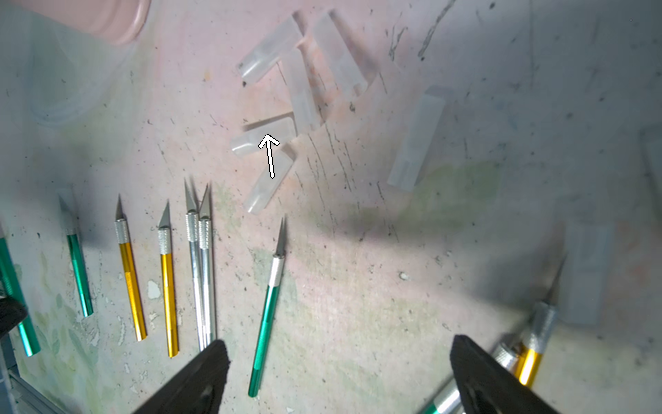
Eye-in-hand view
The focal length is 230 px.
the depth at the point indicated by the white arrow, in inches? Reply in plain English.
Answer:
From the lens, the point indicated by the white arrow is about 5.8 in away.
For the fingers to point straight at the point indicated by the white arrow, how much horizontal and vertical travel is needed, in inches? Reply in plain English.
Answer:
Centering the claw on the point indicated by the white arrow means moving it 1.7 in left and 2.5 in up.
